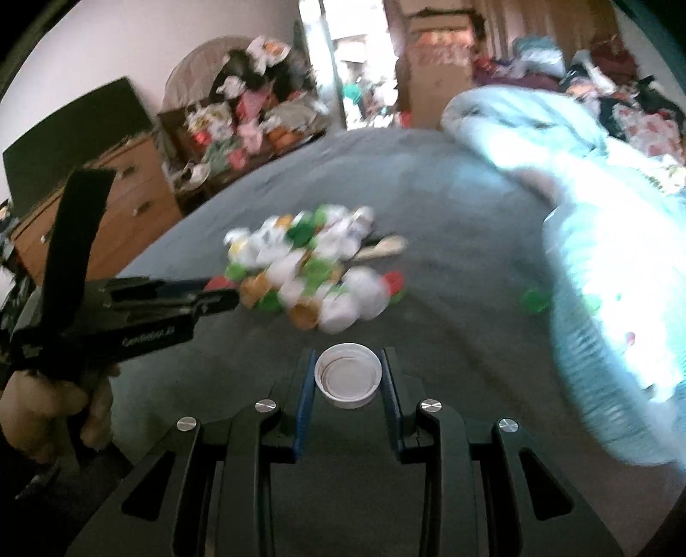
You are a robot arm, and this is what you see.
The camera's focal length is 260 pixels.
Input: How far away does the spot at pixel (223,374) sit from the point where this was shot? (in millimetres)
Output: 226
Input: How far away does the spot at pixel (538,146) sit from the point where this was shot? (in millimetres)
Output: 502
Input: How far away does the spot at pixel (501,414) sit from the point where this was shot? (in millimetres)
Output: 170
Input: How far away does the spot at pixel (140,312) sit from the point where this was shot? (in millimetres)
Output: 114
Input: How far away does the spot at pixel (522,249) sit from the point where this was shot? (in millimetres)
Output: 326
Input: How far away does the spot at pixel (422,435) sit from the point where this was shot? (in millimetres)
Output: 69
